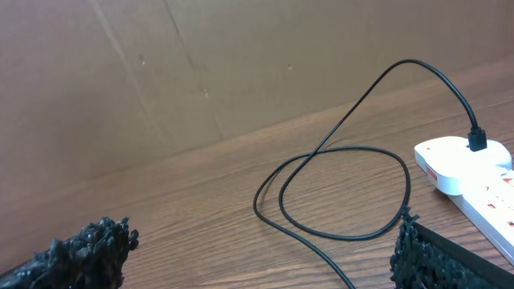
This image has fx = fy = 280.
the power strip at pixel [497, 198] left-right relation to gripper: Right
the power strip at pixel [497, 198] z distance from camera: 259mm
